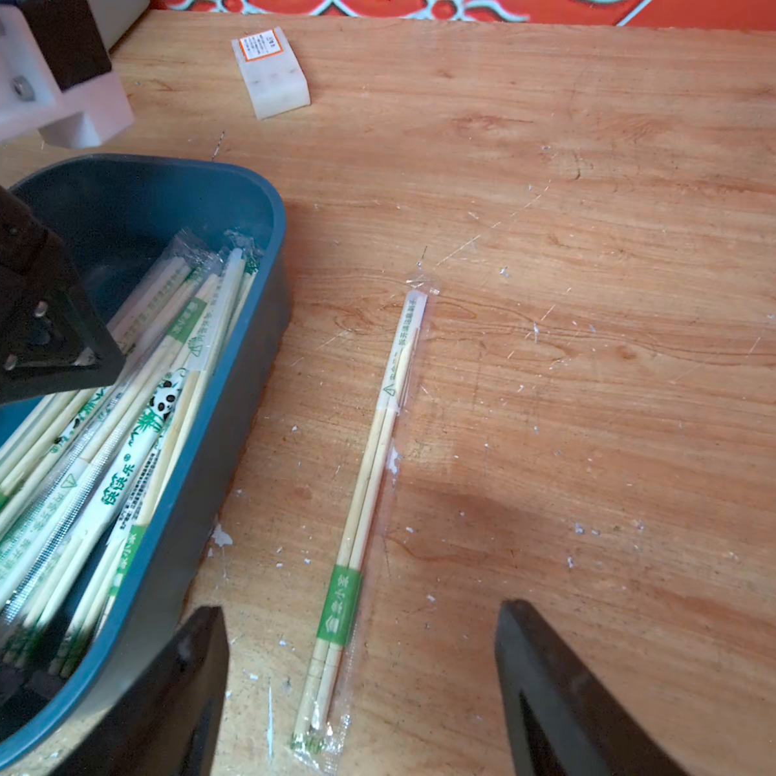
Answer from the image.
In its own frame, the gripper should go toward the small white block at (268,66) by 8.4 cm left and 14.5 cm up.
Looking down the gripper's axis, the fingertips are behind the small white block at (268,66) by 38.0 cm.
